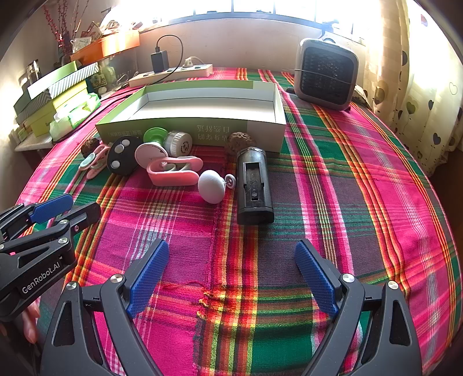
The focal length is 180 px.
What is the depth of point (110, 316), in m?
0.043
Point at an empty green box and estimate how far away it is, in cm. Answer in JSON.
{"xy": [260, 127], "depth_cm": 15.9}
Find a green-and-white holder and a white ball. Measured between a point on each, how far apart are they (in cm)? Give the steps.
Green-and-white holder: at (154, 135), depth ≈ 16.1 cm
White ball: at (211, 186), depth ≈ 13.0 cm
Offset across the image ≈ 8.2 cm
Depth offset = 16.1 - 13.0 = 3.1 cm
Straight-line distance = √(offset across the image² + depth offset²) = √(8.2² + 3.1²) = 8.8 cm
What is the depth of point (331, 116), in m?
0.250
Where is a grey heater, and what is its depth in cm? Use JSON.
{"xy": [327, 78], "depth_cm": 22.6}
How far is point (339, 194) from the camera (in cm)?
14.5
